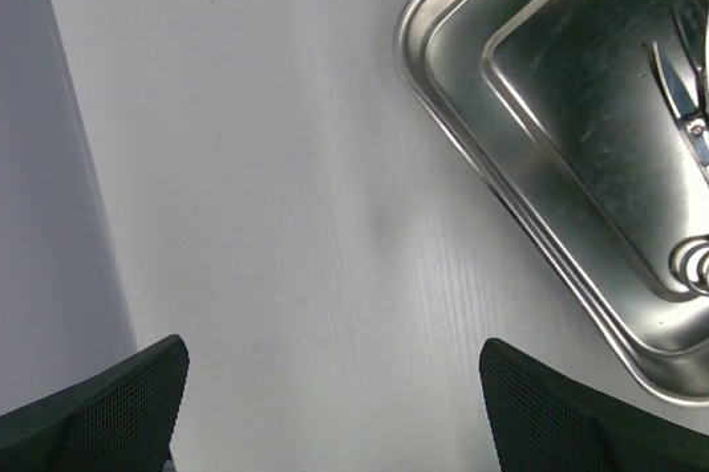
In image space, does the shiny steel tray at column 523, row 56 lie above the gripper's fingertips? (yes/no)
Yes.

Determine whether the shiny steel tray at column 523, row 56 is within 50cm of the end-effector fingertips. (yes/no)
Yes.

